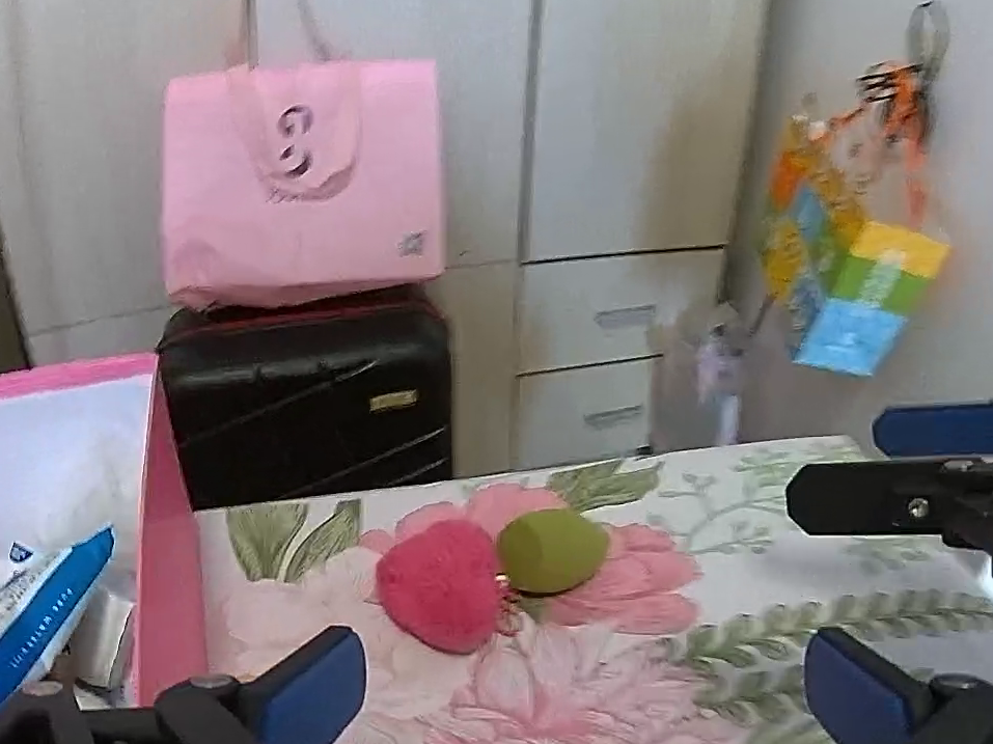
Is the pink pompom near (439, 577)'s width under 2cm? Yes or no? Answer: No
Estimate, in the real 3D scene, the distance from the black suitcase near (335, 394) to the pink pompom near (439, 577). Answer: 52.6cm
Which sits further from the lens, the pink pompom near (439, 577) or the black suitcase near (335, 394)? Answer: The black suitcase
